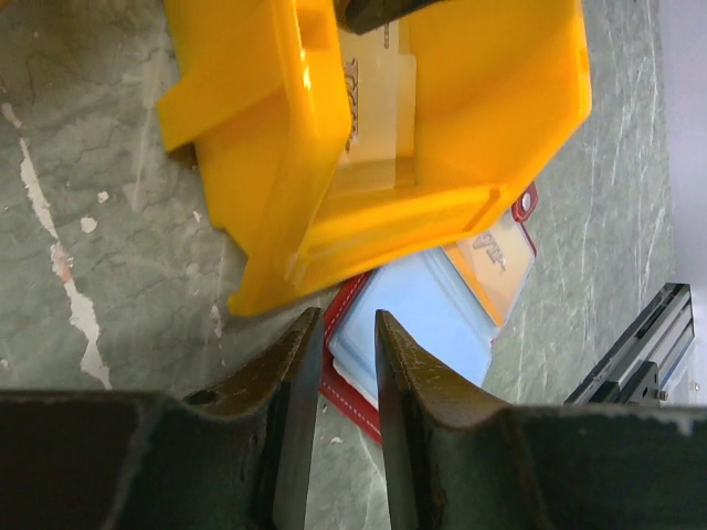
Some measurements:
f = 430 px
depth of the spot at (505, 138)
(in cm)
Approximately 15.4 centimeters
In this picture, how far from the camera is the spot at (334, 213), in cm?
Approximately 12.4 centimeters
From the spot at (547, 281), how far is the spot at (334, 213), in cm?
Approximately 22.3 centimeters
How far is the spot at (387, 184) to the spot at (523, 114), in cm?
Approximately 5.7 centimeters
Need depth of the spot at (387, 184) from the camera. (in cm)
Approximately 17.9 centimeters
is the spot at (523, 114) behind the spot at (547, 281) depth-wise
No
Estimate the true distance between the spot at (558, 353) and the spot at (505, 138). (in cm)
Approximately 21.2 centimeters
Need depth of the spot at (148, 43) from the camera. (in cm)
Approximately 12.8 centimeters
